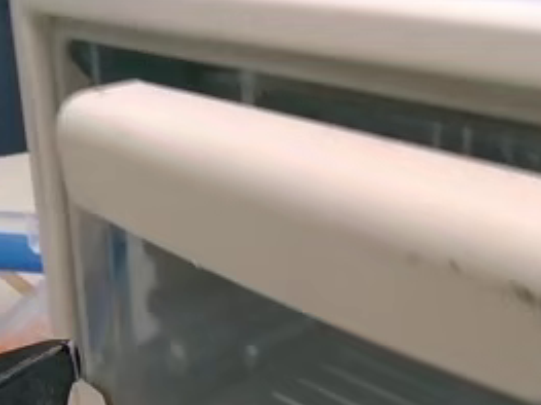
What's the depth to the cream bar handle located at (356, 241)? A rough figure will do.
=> It's roughly 5in from the lens.
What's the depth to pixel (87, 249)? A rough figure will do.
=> It's roughly 10in from the lens.
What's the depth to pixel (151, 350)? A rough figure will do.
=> It's roughly 11in from the lens.
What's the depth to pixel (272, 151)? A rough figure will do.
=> It's roughly 6in from the lens.
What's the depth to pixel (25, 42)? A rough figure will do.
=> It's roughly 10in from the lens.
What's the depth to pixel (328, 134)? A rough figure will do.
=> It's roughly 6in from the lens.
